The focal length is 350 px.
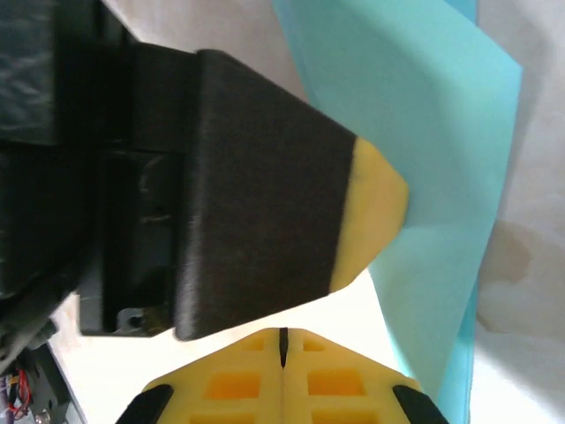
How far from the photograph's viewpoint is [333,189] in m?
0.074

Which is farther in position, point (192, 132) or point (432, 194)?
point (432, 194)

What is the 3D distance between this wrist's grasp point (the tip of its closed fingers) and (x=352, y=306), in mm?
38

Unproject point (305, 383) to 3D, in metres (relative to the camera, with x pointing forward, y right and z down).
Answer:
(0.065, 0.004, 0.032)

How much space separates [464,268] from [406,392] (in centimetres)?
5.2

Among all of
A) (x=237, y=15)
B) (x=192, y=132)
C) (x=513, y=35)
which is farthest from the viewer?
(x=237, y=15)

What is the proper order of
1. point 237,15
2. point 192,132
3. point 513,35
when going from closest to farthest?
point 192,132 → point 513,35 → point 237,15

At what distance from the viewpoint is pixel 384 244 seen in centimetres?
9.5

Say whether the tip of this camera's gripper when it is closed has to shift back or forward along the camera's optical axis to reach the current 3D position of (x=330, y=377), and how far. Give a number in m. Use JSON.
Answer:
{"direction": "back", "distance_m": 0.022}

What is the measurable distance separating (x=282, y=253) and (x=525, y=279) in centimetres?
6.7

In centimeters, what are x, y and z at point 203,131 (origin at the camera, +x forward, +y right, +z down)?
(6.5, -1.5, -1.6)

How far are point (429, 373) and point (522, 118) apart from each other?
7.8 centimetres

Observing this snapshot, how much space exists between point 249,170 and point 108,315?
0.046 metres

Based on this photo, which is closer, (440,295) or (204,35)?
(440,295)

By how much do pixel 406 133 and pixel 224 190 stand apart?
0.214ft

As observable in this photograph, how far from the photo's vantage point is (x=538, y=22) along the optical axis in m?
0.084

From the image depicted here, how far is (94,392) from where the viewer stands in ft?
0.849

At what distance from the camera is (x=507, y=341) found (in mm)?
94

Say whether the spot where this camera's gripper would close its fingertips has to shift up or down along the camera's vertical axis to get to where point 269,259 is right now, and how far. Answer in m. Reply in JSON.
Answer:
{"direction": "up", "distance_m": 0.026}

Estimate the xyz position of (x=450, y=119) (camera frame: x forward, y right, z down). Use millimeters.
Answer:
(98, 48, -27)

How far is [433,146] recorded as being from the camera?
0.332 feet

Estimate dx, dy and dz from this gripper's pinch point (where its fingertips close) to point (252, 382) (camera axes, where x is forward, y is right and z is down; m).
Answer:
(-0.024, -0.007, -0.002)

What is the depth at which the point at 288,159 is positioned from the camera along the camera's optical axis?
2.75 inches

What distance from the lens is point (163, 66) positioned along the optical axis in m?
0.066

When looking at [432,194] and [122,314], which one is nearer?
[122,314]

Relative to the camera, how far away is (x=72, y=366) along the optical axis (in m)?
0.280

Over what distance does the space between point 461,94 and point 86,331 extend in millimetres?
112
